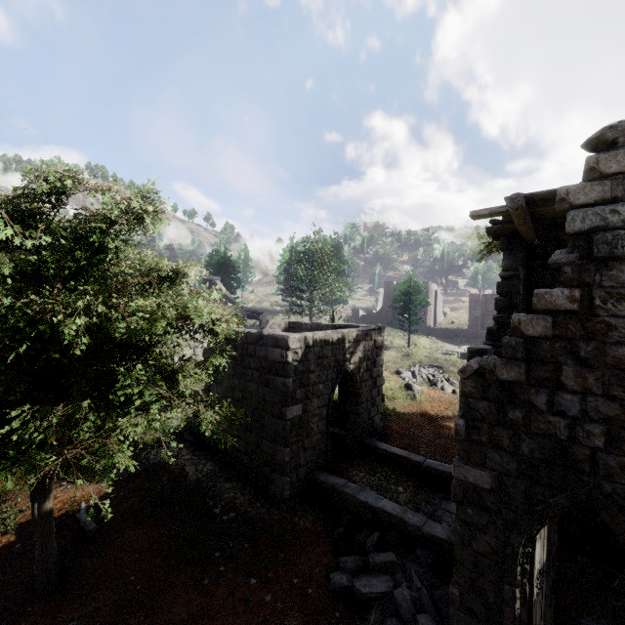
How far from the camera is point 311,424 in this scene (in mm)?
10117

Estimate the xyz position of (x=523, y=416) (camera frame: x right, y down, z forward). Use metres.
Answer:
(3.67, 1.80, 5.42)

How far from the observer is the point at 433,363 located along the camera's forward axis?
1047 inches

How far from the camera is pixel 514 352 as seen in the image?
5.42m

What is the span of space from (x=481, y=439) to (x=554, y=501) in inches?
50.6

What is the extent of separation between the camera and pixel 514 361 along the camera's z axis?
5.48m

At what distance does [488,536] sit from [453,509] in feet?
14.4

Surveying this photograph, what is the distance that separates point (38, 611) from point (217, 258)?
35.1 meters

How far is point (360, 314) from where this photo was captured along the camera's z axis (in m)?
45.7

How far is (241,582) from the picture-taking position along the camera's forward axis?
689 cm

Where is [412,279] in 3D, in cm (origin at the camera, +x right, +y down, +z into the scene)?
(983, -321, 3069)

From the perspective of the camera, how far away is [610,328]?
4703 millimetres

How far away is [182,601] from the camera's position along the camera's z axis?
639cm

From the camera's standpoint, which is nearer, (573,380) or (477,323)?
(573,380)

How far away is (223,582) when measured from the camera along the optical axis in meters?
6.86

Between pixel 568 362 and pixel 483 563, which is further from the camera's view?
pixel 483 563

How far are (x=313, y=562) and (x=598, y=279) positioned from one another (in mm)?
8514

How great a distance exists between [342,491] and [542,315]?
726 centimetres

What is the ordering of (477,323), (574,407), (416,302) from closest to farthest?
(574,407)
(416,302)
(477,323)

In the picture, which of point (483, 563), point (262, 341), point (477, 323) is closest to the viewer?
point (483, 563)

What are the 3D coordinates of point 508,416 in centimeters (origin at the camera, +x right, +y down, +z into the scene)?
(349, 186, 557)

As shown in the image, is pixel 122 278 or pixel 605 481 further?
pixel 122 278

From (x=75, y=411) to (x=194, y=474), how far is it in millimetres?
6597
